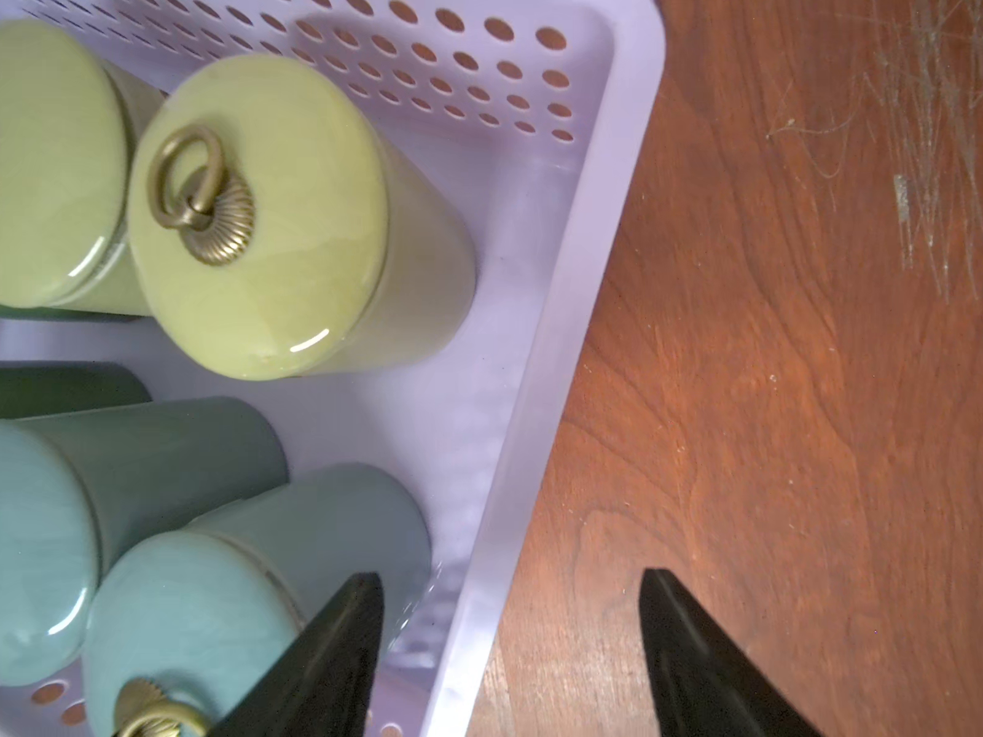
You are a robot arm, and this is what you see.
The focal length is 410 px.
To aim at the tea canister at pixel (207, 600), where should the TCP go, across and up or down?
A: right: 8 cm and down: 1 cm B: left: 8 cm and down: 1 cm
B
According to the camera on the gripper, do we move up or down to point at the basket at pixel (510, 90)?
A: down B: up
B
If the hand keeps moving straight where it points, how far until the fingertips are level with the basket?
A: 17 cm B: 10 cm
B
